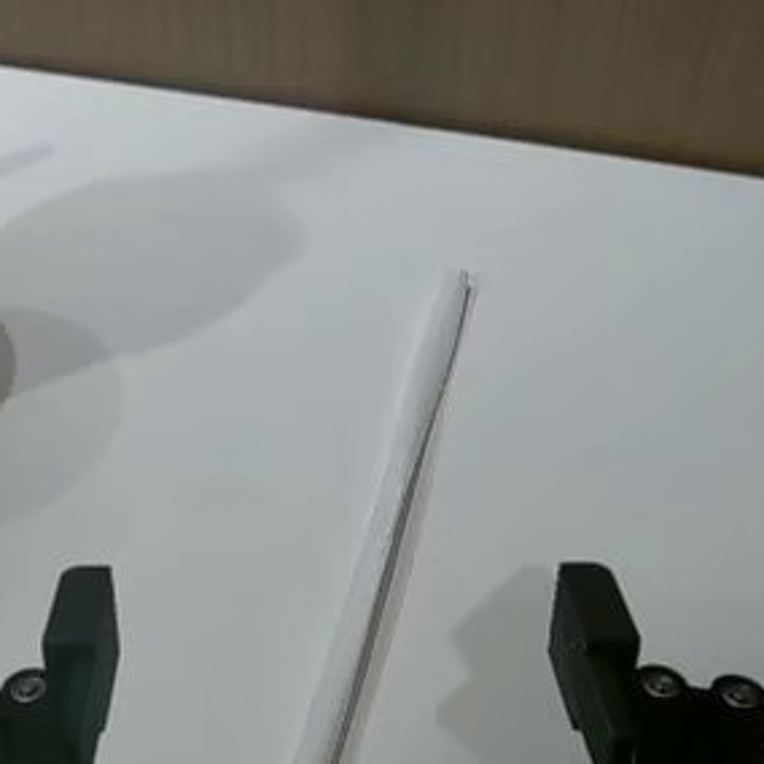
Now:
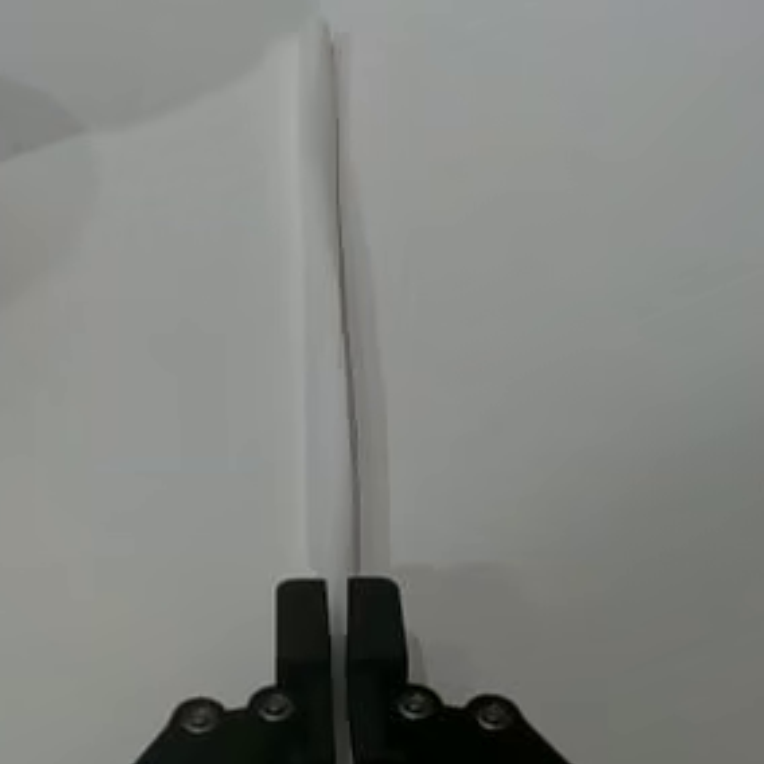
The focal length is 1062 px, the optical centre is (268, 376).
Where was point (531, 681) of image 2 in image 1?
out of view
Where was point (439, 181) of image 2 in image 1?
[398, 390]
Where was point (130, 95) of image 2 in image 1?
[149, 324]
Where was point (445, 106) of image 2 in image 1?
[403, 325]
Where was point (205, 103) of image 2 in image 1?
[209, 329]
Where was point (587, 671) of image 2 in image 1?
out of view
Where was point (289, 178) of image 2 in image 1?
[276, 391]
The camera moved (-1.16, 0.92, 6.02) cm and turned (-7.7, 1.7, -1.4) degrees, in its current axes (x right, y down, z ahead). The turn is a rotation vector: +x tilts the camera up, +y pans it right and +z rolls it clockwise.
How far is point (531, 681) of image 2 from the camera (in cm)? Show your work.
Match in image 1: out of view, so can't triangulate
Estimated depth ≈ 17.8 cm
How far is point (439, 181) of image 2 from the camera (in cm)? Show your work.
Match in image 1: (398, 390)
Lens distortion: small
Corrected for the turn = (398, 390) rotated by (7.7, -1.7, 1.4) degrees = (368, 250)
Disparity in x = 368 − 439 = -71 px
Pixels from centre = 368 − 268 = 100 px
Depth = (focal length × move right − pixels from centre × move ahead) ÷ disparity = (1062 × (-1.16) − 100 × 6.02) ÷ (-71) = (-1231.92 − 602) ÷ (-71) = -1833.92 ÷ (-71) = 25.8 cm
